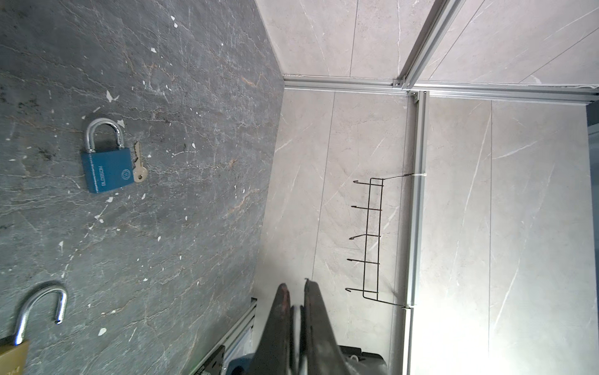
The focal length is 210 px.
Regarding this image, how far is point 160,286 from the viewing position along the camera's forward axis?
28.7 cm

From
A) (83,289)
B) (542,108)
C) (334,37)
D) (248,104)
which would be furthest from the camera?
(542,108)

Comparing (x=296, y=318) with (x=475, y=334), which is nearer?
(x=296, y=318)

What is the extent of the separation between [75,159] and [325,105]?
2.280 ft

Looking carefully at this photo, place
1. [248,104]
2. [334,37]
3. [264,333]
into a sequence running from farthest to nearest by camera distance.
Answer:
[334,37], [248,104], [264,333]

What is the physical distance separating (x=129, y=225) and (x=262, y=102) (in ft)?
1.36

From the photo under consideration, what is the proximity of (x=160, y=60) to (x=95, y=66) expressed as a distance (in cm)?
7.4

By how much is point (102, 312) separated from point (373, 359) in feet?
0.88

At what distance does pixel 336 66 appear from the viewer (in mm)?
690

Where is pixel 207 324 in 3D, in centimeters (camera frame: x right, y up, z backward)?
(-18.3, -27.5, -42.0)

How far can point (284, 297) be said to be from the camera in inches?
3.34

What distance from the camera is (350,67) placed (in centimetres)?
68.1

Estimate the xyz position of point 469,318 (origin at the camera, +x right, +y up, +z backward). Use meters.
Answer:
(0.482, -0.373, -0.593)

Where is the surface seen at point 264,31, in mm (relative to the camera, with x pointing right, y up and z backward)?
(-87, 340, -522)

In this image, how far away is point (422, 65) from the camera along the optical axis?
0.59m

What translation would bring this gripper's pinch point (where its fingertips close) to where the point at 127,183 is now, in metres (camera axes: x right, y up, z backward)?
(-0.174, 0.045, -0.118)

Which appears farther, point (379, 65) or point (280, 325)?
point (379, 65)

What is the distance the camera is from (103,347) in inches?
8.73

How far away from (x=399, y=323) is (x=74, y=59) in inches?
32.24

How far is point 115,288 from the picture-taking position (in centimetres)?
22.7

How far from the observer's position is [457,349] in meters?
0.59

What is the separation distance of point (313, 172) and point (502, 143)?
1.946ft

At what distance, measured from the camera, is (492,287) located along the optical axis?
0.59 m

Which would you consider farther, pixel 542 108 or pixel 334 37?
pixel 542 108

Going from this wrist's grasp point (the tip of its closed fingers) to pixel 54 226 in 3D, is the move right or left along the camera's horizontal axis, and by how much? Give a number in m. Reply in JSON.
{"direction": "left", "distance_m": 0.200}

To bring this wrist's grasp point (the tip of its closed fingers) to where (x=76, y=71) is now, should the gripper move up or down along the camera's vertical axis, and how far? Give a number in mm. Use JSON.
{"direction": "up", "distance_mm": 134}

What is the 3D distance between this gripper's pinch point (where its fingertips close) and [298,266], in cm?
64.4
